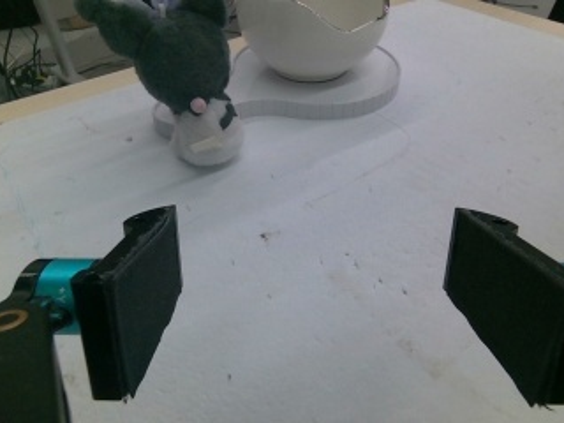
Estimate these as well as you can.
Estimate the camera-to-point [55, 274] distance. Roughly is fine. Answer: roughly 76 mm
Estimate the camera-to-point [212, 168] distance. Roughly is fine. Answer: roughly 287 mm
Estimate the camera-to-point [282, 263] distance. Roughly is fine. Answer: roughly 225 mm
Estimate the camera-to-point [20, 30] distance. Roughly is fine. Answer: roughly 2131 mm
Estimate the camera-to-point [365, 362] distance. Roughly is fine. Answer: roughly 184 mm
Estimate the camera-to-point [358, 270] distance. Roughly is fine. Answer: roughly 222 mm
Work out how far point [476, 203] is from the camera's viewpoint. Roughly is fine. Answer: roughly 264 mm
